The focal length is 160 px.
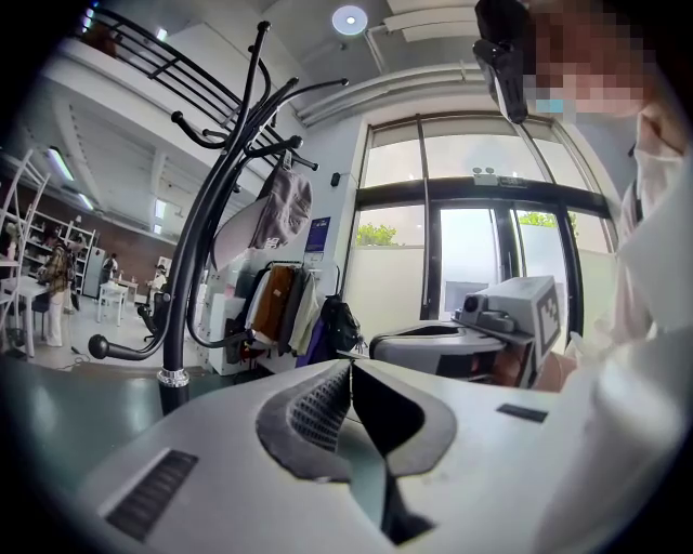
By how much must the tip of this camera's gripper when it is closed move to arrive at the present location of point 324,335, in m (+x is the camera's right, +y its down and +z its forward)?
(-0.230, 0.438, 1.219)

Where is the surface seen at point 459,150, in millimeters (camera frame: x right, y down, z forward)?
(1558, -1825, 1722)

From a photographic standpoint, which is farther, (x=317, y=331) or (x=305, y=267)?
(x=305, y=267)

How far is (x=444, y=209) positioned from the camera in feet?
5.345

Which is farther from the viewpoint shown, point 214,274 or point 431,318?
point 214,274

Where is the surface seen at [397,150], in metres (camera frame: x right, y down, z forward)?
(0.762, -2.054, 2.186)

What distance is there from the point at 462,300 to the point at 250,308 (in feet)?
6.631

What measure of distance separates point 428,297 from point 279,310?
1422 mm

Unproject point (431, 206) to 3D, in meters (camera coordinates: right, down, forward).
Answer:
(0.931, -0.832, 1.681)

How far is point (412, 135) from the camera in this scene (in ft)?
7.012

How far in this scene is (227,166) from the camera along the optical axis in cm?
20.4

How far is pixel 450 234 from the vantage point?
5.084ft

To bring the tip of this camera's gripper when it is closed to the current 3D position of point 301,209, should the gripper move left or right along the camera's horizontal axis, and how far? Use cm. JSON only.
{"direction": "left", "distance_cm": 11.7}

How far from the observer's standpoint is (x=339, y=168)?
206.1cm

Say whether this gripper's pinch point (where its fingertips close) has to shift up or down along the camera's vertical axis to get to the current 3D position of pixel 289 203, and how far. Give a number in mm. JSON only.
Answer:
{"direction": "up", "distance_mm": 199}

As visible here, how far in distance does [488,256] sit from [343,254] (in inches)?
61.54

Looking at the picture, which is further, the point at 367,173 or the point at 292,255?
the point at 367,173

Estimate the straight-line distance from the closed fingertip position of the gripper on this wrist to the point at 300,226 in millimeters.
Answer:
311

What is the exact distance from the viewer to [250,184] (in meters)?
1.753

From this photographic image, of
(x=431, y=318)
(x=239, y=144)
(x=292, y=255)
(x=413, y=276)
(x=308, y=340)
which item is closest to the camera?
(x=239, y=144)

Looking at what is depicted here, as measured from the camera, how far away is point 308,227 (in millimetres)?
2021

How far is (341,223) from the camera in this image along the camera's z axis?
1.839 m

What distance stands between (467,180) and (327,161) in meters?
1.984

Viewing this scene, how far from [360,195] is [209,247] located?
218.1 centimetres

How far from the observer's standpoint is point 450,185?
1564 millimetres

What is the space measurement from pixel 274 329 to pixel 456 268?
185.6 centimetres

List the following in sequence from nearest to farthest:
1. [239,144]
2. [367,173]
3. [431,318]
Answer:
[239,144]
[431,318]
[367,173]
